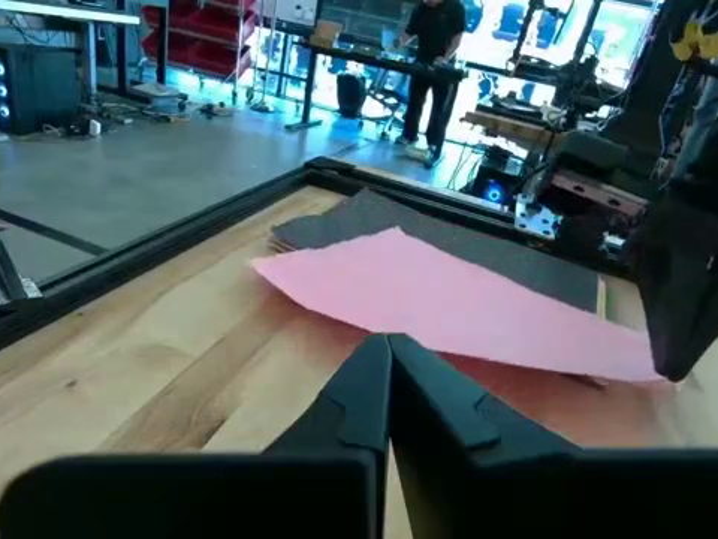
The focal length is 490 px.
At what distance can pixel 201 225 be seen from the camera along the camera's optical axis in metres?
0.450

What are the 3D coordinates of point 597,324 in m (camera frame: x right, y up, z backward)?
(0.224, -0.051, -0.457)

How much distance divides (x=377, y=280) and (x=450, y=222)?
0.230 meters

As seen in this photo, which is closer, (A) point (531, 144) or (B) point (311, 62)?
(A) point (531, 144)

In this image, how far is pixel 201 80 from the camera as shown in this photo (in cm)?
467.4

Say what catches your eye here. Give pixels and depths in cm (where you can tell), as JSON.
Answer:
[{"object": "pink sheet", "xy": [467, 300], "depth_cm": 44.5}, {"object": "person", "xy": [436, 60]}]

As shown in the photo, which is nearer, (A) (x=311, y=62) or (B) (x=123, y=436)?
(B) (x=123, y=436)

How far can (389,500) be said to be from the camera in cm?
23.8

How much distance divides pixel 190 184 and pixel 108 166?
49.3 cm

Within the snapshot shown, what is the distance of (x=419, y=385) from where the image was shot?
80mm

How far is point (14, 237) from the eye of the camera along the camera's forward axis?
184.9cm

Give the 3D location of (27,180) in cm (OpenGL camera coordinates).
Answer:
(-164.3, 44.1, -235.1)

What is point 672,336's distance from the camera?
0.232 metres

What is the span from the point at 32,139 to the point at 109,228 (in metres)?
1.363

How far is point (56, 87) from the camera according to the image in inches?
121.31

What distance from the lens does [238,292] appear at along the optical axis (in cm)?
38.0

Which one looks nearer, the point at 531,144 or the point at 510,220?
the point at 510,220

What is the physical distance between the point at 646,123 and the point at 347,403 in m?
0.575
